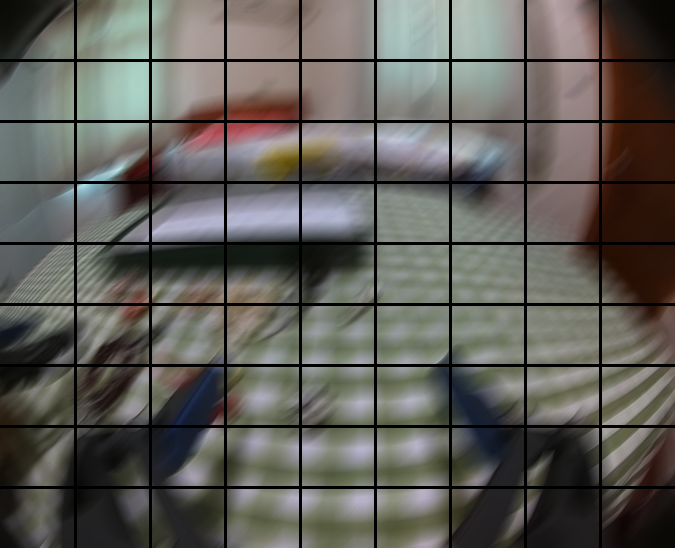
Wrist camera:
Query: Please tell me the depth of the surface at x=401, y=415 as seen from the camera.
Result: roughly 0.127 m
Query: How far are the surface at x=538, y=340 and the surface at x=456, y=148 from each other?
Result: roughly 1.474 m
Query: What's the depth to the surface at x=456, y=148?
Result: roughly 1.214 m
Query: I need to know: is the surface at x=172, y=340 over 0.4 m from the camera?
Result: no
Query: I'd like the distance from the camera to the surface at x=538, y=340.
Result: roughly 0.162 m
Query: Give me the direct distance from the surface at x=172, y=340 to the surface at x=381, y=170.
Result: roughly 0.823 m
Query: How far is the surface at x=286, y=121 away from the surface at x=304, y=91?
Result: roughly 0.747 m
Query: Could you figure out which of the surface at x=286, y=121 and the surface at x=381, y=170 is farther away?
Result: the surface at x=286, y=121
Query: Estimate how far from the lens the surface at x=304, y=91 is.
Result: roughly 2.302 m
